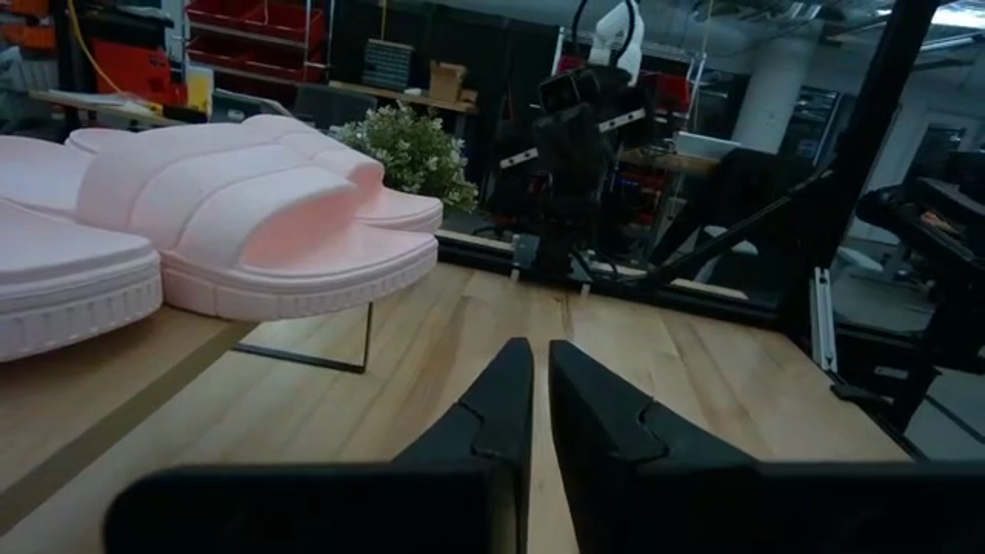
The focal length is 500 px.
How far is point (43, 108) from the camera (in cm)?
247.7
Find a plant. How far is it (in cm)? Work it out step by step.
Location: (402, 137)
Edges: (368, 111), (473, 209)
Span in the image = sqrt((473 - 368)^2 + (209 - 111)^2) = 144 px
Actual span: about 17.5 cm
Depth = focal length * actual span / span in the image = 500 * 17.5 / 144 = 60.8 cm
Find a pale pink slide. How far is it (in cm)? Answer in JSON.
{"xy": [80, 271], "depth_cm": 14.9}
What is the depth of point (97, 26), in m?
2.507
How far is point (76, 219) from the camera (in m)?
0.194
